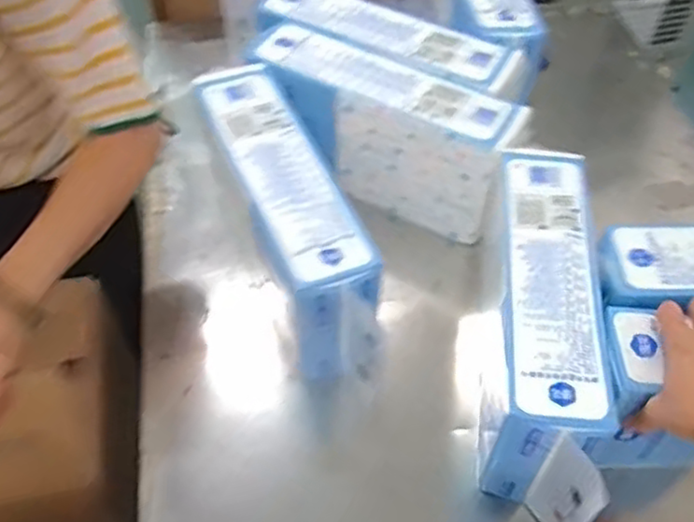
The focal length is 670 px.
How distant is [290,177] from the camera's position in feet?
2.26

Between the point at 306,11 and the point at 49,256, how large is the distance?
43.8cm

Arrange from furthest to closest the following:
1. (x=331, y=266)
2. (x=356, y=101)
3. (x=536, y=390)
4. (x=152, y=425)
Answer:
(x=356, y=101) → (x=152, y=425) → (x=331, y=266) → (x=536, y=390)

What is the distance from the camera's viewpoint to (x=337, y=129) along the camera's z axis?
0.80 metres

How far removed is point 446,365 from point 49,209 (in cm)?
50.7

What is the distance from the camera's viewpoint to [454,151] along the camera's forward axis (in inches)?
29.02

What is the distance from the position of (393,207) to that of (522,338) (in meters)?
0.32

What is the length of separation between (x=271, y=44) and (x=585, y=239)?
17.11 inches

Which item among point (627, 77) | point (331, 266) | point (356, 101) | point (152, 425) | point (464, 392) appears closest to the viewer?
point (331, 266)

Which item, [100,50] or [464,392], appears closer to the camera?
[100,50]

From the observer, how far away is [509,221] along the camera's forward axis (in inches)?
25.78

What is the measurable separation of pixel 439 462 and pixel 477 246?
29.0 cm

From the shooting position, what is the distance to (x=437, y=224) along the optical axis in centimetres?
82.3

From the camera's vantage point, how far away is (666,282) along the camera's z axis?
0.60 meters

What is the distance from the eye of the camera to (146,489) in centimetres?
64.6

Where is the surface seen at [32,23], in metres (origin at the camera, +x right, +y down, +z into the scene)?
(-0.262, -0.196, 0.603)

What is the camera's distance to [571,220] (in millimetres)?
648

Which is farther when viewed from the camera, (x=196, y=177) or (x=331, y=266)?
(x=196, y=177)

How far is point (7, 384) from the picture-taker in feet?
2.03

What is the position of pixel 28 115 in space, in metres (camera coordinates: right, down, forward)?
(-0.308, -0.139, 0.691)

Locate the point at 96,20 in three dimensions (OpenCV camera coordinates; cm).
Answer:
(-21.3, -20.4, 61.5)

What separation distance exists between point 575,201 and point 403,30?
0.33 metres

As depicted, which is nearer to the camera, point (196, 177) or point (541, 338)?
point (541, 338)
